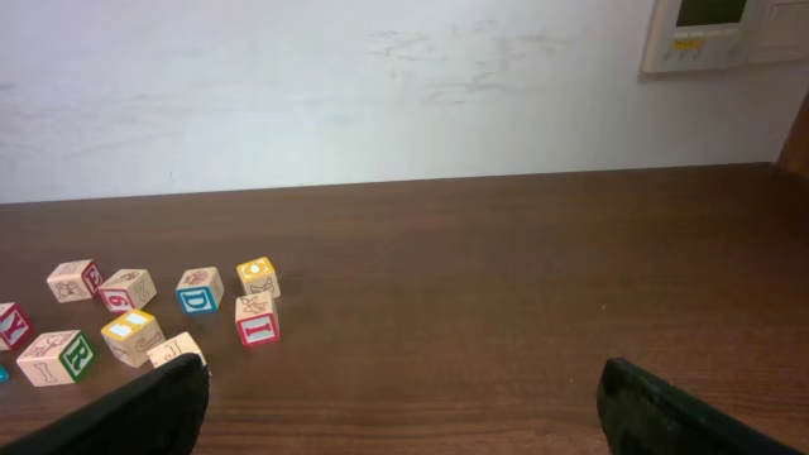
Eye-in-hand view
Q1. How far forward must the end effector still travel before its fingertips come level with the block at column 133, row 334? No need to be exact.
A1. 7 in

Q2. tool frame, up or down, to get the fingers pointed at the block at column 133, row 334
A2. down

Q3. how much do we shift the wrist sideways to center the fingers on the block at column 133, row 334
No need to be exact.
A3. 8 in left

